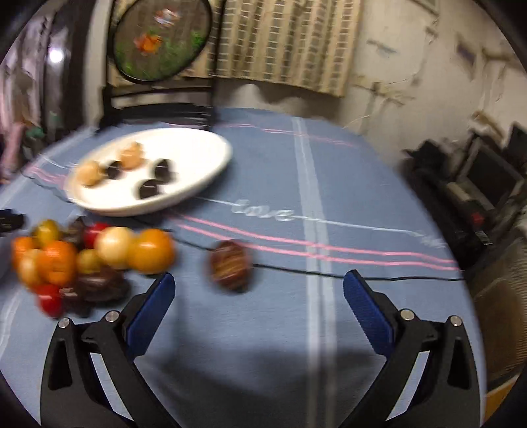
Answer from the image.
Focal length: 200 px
1. What's the depth of the plate in this frame? Tell me briefly.
Somewhere near 0.315 m.
2. What's the distance to the dark brown fruit from the camera position? Answer in a sentence.
The depth is 0.148 m.
3. What's the actual width across the dark brown fruit? Tell me briefly.
About 0.035 m.
